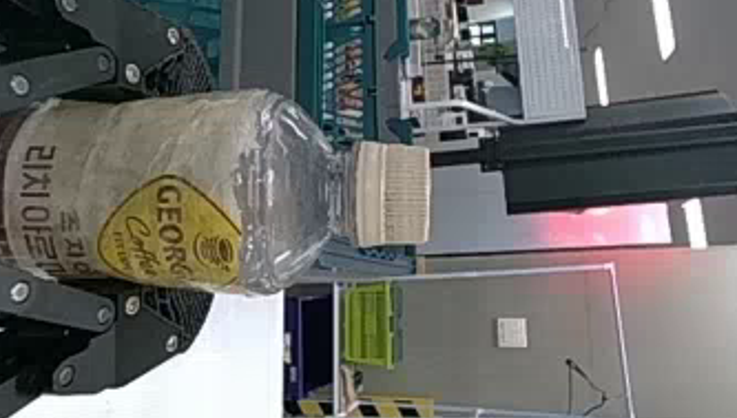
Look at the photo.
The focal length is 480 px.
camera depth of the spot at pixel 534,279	2.1 m
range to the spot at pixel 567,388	2.0 m
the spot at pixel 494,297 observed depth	2.2 m
